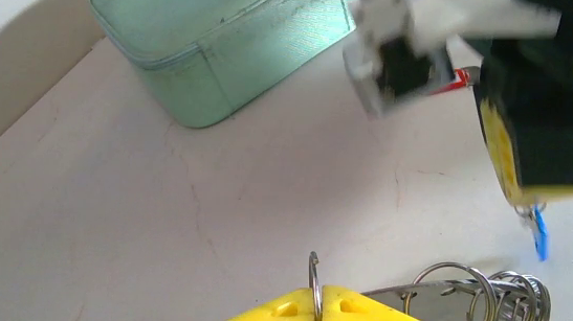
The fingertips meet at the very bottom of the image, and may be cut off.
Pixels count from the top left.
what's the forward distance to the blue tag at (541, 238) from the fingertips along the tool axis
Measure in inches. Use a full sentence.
Depth-wise, along the approach, the blue tag at (541, 238) lies in front of the fingers by 5.6 in.

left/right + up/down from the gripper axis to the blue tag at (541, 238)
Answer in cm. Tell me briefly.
Move 14.2 cm to the right and 8.7 cm down.

